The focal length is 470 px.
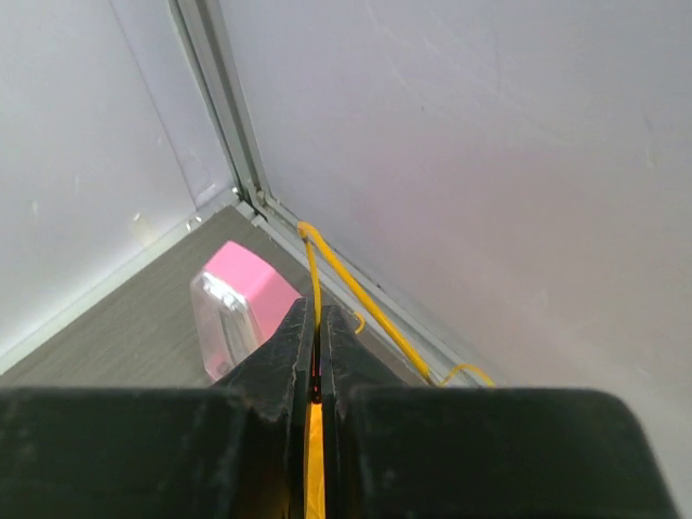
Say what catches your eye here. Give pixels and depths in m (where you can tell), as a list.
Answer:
- yellow cable (351, 287)
- pink box (238, 296): 0.259 m

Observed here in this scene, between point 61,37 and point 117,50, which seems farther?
point 117,50

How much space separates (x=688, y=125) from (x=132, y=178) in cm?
44.3

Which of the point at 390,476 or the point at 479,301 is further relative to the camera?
the point at 479,301

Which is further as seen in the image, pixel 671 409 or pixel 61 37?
pixel 61 37

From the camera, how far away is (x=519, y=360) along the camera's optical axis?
39.9 cm

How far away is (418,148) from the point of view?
31.5 centimetres

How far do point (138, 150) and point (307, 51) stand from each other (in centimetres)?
21.2

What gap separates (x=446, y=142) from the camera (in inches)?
11.44

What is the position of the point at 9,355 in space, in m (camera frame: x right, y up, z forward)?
(-0.343, -0.097, 0.456)

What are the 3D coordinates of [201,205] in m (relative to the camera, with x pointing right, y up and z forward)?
(-0.174, 0.064, 0.554)

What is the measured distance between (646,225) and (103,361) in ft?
1.503

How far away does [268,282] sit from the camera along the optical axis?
269mm

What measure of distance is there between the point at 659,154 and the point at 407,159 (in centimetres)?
16.0

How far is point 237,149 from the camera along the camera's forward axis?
1.696 ft

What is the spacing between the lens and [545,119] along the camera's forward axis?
229mm

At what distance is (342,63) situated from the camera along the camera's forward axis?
1.030ft

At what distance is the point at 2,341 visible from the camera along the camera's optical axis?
17.90 inches
